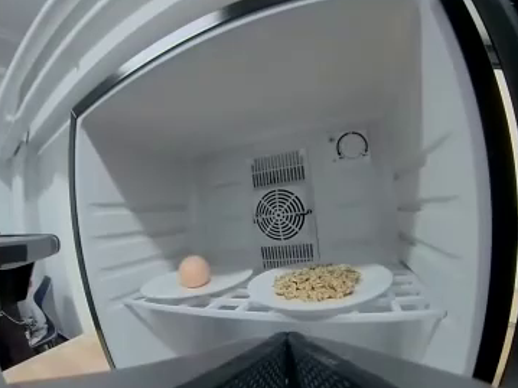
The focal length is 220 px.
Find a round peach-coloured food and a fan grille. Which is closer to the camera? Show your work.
Round peach-coloured food: at (194, 269), depth ≈ 26.2 cm
Fan grille: at (280, 209), depth ≈ 34.1 cm
Comparison: 26.2 < 34.1
Answer: round peach-coloured food
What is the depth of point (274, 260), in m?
0.36
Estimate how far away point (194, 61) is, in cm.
15.6
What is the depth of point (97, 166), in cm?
21.6
